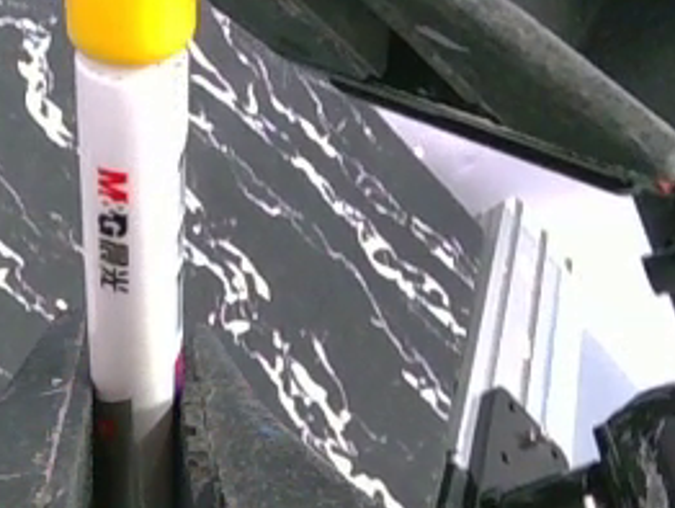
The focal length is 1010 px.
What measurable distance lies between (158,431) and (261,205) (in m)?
0.410

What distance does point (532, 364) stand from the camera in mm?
660

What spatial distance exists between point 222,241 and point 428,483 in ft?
0.517

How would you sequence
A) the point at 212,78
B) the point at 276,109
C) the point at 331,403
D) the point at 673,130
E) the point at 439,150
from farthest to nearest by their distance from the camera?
the point at 439,150, the point at 276,109, the point at 212,78, the point at 331,403, the point at 673,130

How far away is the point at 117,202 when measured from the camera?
0.090 meters

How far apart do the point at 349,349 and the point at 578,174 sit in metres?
0.383

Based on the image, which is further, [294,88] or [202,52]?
[294,88]

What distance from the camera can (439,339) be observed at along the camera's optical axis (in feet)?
1.945

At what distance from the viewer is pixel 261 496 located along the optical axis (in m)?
0.085

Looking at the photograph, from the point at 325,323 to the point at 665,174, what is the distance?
1.315 ft

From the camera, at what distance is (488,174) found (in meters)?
0.737

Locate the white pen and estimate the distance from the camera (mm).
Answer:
(124,243), 94 mm

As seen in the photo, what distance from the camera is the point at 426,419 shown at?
541 millimetres

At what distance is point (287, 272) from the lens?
510mm

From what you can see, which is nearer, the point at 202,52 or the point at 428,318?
the point at 202,52

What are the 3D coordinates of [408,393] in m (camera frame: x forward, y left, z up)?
(0.540, -0.035, -0.072)

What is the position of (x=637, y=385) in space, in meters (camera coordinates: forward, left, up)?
(0.775, -0.211, -0.093)

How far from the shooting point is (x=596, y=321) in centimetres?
76.6
